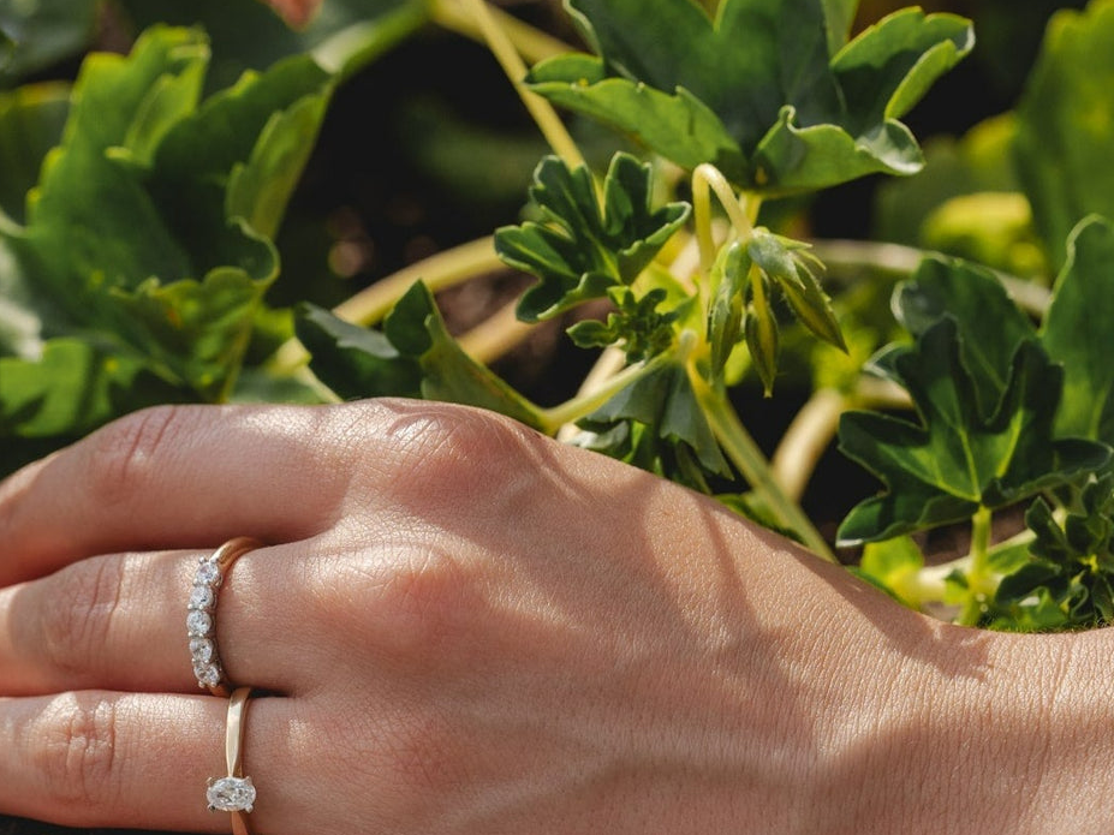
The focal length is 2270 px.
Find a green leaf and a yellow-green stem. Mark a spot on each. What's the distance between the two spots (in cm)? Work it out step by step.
Green leaf: pixel (760, 64), depth ~ 30.8 cm
Yellow-green stem: pixel (499, 43), depth ~ 32.1 cm
Offset in the image plane ~ 3.5 cm
Depth offset = 32.1 - 30.8 = 1.3 cm
Total distance = sqrt(offset in the image plane**2 + depth offset**2) = sqrt(3.5**2 + 1.3**2) = 3.7 cm
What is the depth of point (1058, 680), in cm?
28.9
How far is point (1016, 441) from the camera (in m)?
0.305
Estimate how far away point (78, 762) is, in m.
0.297
